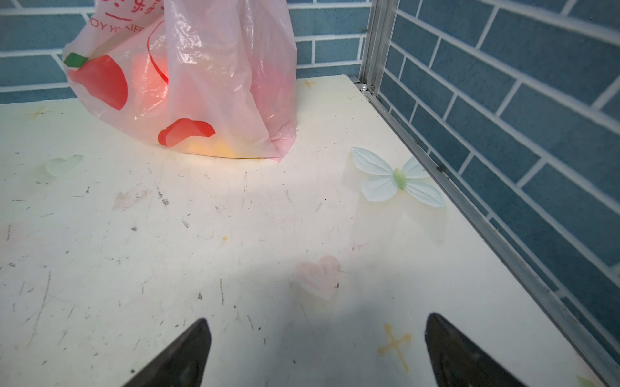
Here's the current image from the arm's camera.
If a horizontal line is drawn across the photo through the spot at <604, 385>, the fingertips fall above it.
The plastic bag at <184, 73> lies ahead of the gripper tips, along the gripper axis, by 0.14 metres.
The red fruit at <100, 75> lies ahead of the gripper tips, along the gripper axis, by 0.16 metres.
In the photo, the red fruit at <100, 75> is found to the left of the gripper.
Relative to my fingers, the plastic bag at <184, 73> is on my left.
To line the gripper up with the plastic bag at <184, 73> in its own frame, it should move 0.10 metres to the left and 0.09 metres up.
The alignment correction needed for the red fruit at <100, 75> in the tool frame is 0.19 metres to the left and 0.09 metres up.
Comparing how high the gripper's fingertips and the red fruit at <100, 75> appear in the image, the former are lower.
